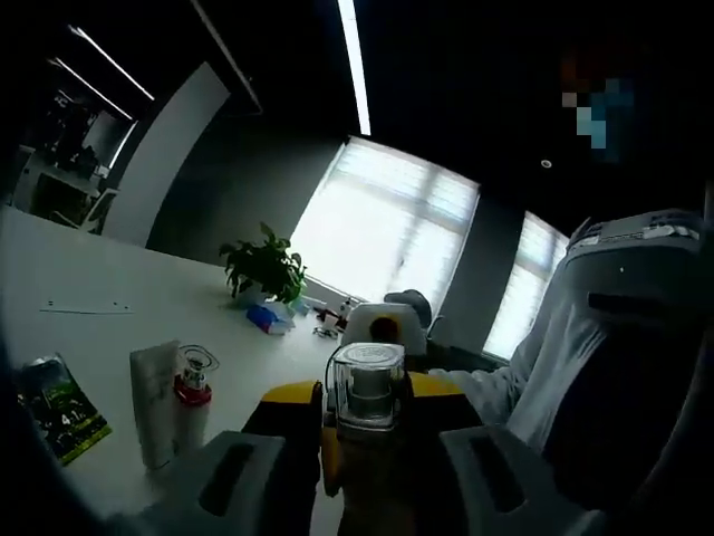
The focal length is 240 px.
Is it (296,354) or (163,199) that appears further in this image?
(163,199)

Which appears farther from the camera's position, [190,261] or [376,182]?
[376,182]

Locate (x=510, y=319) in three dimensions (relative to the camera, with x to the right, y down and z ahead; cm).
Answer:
(167.7, 58.3, 223.4)

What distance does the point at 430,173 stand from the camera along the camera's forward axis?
2573 millimetres

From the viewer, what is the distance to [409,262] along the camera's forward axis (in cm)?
245.8

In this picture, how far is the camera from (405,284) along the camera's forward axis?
2432 mm

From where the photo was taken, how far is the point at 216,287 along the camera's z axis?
0.944 meters

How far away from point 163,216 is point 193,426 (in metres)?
3.753

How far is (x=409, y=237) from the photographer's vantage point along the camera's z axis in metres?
2.494

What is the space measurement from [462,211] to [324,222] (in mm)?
1584

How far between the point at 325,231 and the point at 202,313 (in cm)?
204.4

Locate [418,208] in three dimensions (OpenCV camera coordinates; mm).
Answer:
(641, -666, 2527)

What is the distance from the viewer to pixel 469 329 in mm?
2242

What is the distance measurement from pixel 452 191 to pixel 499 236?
0.753 metres

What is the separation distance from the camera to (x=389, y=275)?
2457 mm

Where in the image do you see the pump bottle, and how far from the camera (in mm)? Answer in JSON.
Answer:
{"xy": [366, 385], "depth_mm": 88}

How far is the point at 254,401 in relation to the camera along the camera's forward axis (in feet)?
1.210

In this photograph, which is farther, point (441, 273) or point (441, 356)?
point (441, 273)
